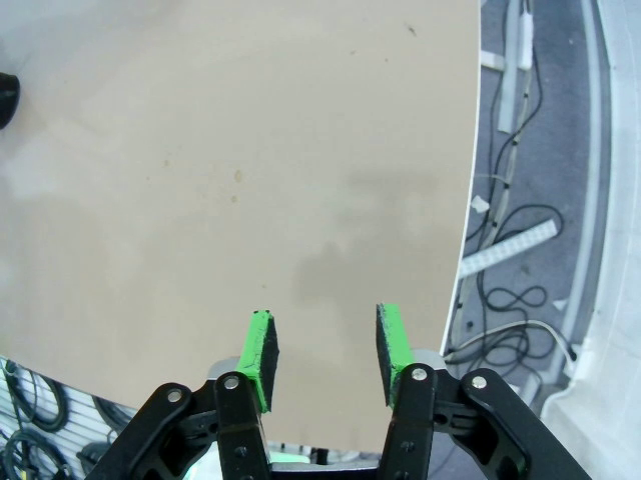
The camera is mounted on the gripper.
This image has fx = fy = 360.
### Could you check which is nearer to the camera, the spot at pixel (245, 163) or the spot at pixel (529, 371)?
spot at pixel (245, 163)

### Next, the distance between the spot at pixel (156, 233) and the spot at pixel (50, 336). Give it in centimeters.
23

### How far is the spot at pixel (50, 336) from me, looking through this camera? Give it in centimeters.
37

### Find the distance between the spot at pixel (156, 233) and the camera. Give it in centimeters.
35

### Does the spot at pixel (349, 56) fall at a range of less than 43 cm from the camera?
yes

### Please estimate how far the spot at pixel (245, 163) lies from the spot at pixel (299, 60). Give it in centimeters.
11

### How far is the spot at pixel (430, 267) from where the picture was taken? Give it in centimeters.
35

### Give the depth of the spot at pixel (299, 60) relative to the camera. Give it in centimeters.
32

